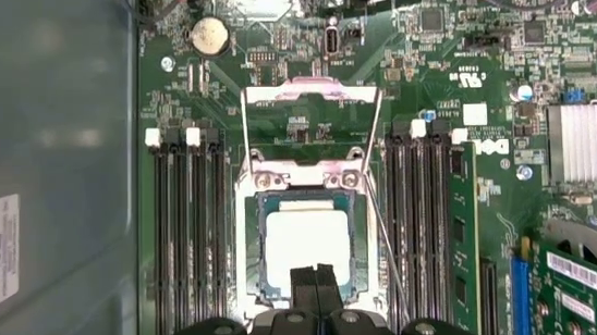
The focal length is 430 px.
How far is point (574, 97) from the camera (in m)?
0.232
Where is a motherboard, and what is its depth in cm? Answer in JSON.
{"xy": [435, 147], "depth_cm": 23.0}
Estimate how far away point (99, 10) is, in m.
0.195
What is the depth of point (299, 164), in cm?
22.3
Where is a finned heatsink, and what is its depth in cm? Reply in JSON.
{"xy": [594, 137], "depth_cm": 23.0}
